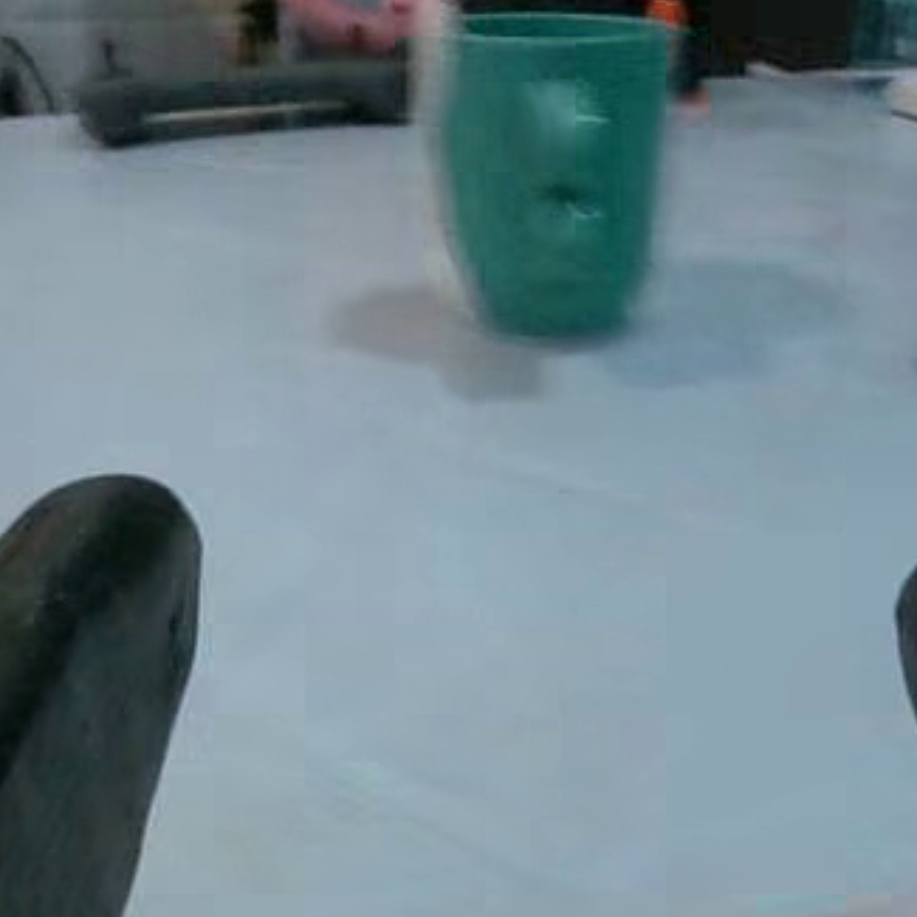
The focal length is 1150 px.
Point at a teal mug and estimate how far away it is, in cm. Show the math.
Position in the image: (557, 162)
Opposite edges: (438, 176), (658, 176)
Size in the image = 658 - 438 = 220 px
Physical size ≈ 6.7 cm
Distance from the camera = focal length · physical size / size in the image = 1150 · 6.7 / 220 = 35.0 cm
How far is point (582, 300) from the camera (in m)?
0.357
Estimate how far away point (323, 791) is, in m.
0.196
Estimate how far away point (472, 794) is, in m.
0.195
